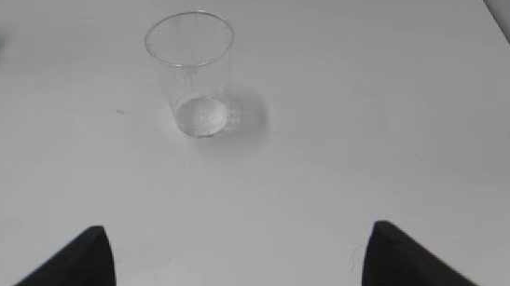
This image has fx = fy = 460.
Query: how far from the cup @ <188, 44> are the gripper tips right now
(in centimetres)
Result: 32.2 centimetres
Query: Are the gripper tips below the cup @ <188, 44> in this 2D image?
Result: yes
